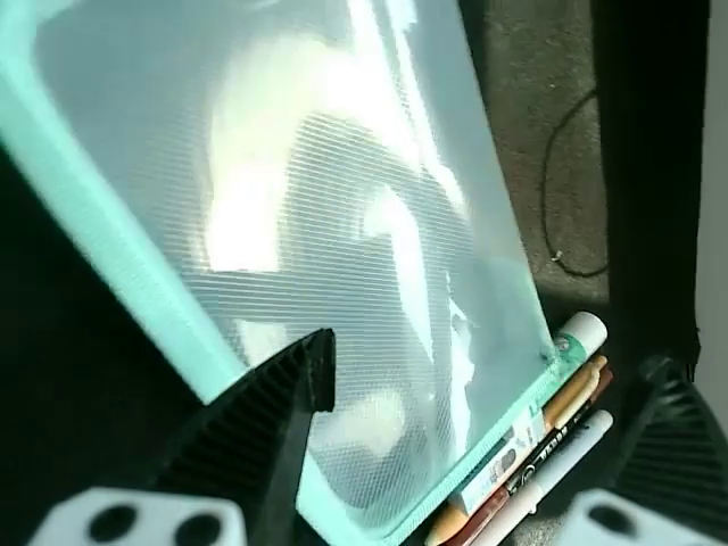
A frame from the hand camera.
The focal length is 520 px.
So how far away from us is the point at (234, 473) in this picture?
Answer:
approximately 3.4 in
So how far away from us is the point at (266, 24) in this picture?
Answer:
approximately 6.9 in
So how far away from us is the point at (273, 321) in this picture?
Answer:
approximately 7.4 in
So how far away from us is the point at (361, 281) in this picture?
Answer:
approximately 8.4 in
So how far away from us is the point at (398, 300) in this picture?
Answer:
approximately 9.0 in
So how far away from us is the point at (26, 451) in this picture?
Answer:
approximately 5.6 in
